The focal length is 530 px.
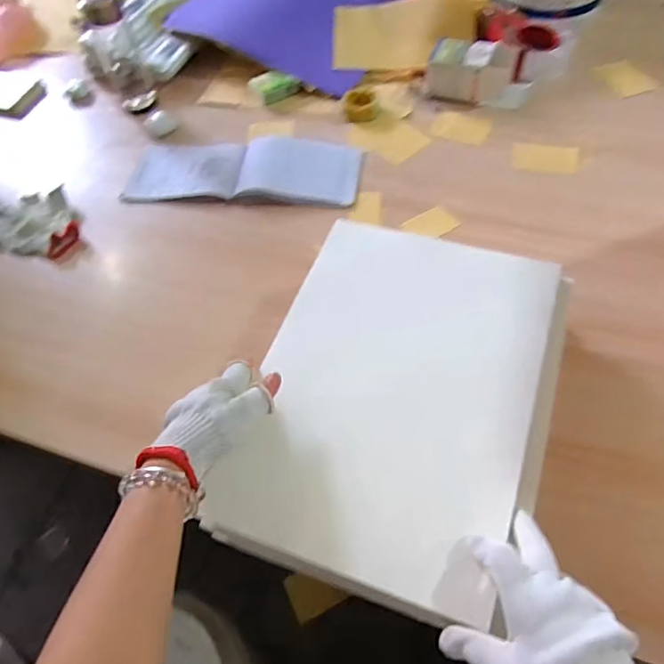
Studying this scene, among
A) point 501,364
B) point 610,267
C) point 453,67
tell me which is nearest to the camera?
point 501,364

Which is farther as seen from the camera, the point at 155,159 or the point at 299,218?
the point at 155,159

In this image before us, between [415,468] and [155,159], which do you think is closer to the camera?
[415,468]

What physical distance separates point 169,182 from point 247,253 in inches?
8.50

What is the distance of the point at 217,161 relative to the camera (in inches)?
34.49

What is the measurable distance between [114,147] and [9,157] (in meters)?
0.187

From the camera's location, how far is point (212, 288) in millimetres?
744

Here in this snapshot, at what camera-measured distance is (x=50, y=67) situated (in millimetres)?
1135

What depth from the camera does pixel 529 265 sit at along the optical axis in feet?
1.831

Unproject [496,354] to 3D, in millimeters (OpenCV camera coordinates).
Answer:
(169, 23, 542)

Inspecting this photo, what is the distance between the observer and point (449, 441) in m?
0.508

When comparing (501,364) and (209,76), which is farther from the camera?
(209,76)

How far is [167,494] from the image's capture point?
1.262 ft

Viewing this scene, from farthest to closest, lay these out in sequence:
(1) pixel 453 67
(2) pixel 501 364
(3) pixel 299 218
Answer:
(1) pixel 453 67 → (3) pixel 299 218 → (2) pixel 501 364

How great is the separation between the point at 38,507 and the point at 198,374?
1099 mm

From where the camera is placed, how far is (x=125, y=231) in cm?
81.5

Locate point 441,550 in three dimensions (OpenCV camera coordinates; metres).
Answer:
(0.090, 0.181, 0.436)

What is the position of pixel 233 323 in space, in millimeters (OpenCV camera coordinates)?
(-134, -12, 716)

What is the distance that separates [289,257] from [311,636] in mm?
913

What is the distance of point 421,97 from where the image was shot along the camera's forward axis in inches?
37.01

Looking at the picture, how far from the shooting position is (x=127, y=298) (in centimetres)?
74.8

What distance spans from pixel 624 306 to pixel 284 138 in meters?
0.576

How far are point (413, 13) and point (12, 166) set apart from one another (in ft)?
2.564
